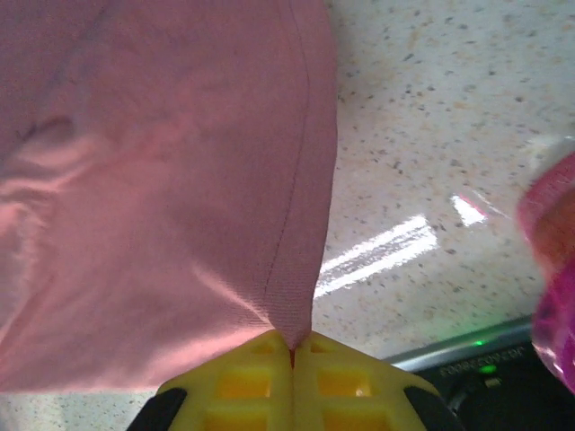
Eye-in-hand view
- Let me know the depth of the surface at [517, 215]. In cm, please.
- Maybe 17.3 centimeters.
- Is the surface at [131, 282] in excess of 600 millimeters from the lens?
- No.
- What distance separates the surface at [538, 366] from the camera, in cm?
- Somewhere near 19.2 centimeters.
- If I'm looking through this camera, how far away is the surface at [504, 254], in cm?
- Looks like 18.1 centimeters.
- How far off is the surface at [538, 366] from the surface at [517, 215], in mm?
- About 90 millimeters, straight-line.
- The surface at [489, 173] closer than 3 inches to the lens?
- No.
